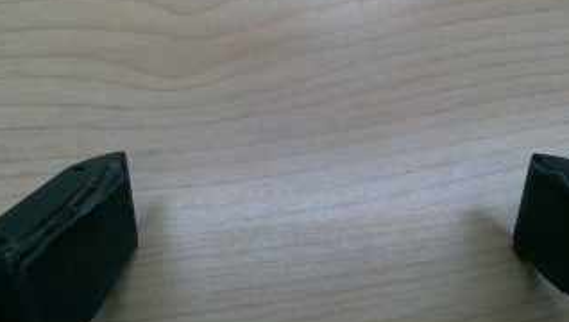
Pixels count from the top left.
The camera is separated from the point at (x=358, y=27) by 14.1 centimetres.
Seen from the camera, of the point at (x=294, y=319) and the point at (x=42, y=136) the further one is the point at (x=42, y=136).
The camera sees the point at (x=169, y=253) at a depth of 10.6 centimetres.
The point at (x=292, y=50) has a depth from the camera of 13.6 centimetres.
Weighing the point at (x=516, y=42) against the point at (x=492, y=260) for camera distance, the nearer is the point at (x=492, y=260).
